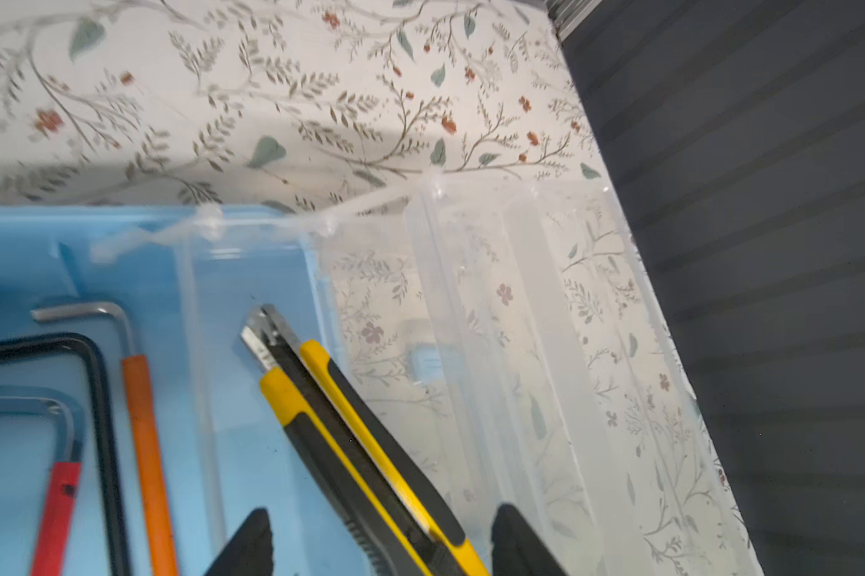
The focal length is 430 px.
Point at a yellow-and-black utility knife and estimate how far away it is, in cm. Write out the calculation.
Location: (391, 506)
Endpoints: (335, 510), (413, 462)
Size in pixels = √((413 - 335)² + (510 - 462)²) = 92 px
Physical size ≈ 3.4 cm
Distance from the camera = focal length × physical size / size in pixels = 430 × 3.4 / 92 = 15.9 cm
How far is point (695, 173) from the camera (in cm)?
46.7
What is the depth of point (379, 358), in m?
0.28
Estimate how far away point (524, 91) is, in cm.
44.9
